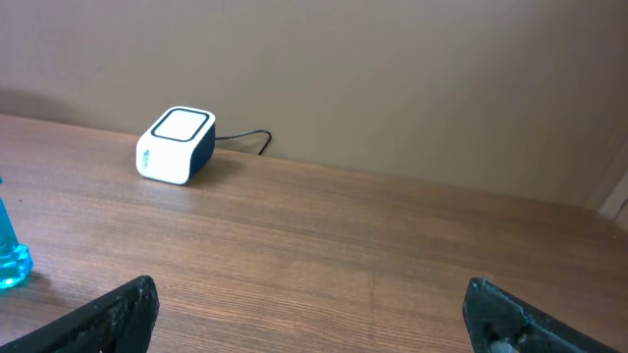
(1) fingertips to the blue bottle, forward component along the tool axis only (inches)? Reply in plain English.
Solution: For the fingertips to be even with the blue bottle, the arm must advance 6.0 inches.
(2) Which way, and how far, should the hand shift sideways to be centered on the blue bottle (inches)? Reply in plain English.
Solution: To line the gripper up with the blue bottle, it needs to move 10.5 inches left.
